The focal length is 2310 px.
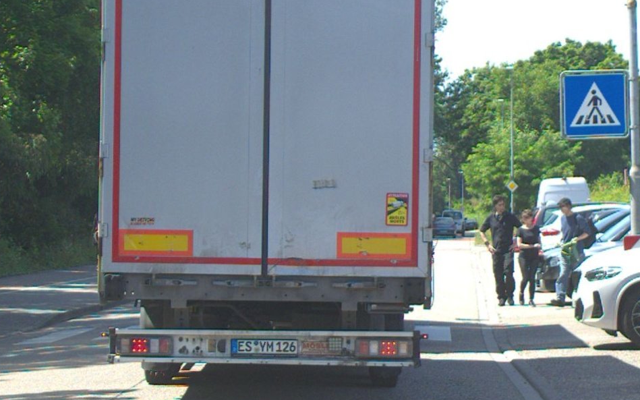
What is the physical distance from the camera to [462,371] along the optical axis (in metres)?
22.9

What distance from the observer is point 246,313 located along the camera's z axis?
2066 cm

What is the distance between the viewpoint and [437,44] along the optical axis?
17.2 meters

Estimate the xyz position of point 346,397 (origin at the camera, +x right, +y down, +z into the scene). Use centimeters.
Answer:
(22, 163, 1914)

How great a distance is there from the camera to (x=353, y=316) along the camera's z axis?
1870 cm

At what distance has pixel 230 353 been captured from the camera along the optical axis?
1753cm

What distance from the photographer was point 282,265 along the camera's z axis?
17.2m

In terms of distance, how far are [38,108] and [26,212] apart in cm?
389

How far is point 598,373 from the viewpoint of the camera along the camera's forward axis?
22123 mm

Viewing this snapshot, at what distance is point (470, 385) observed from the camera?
20.8m

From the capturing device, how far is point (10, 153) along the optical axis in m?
58.3

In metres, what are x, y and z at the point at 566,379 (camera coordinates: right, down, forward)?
(2.27, 1.64, 21.25)

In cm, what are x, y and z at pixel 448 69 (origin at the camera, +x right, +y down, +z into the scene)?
(96, -97, 1720)
